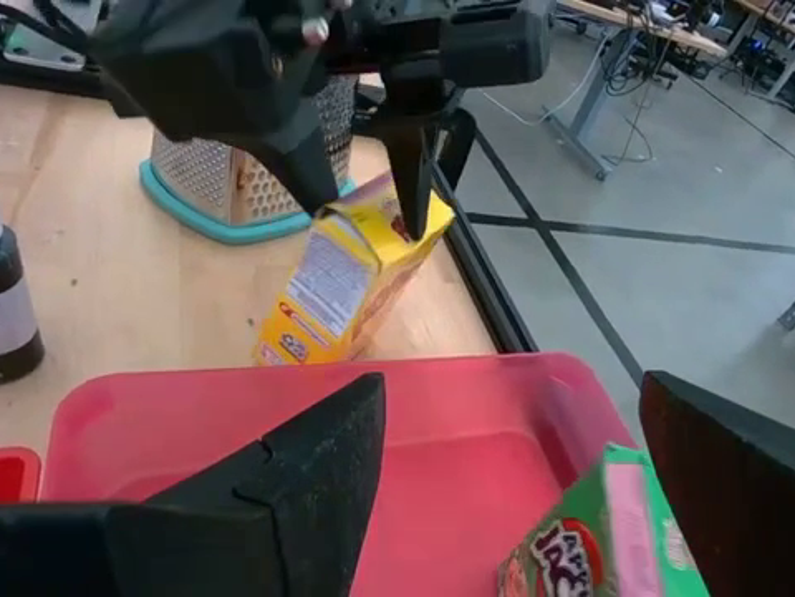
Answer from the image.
Query: If the metal grater at (216, 179) were nudged away from the picture's centre line, which way would it travel, left or right?
[a] right [b] left
Result: [b]
Query: In standard image coordinates, is the x value of the metal grater at (216, 179) less than half the image width?
[a] yes [b] no
Result: [a]
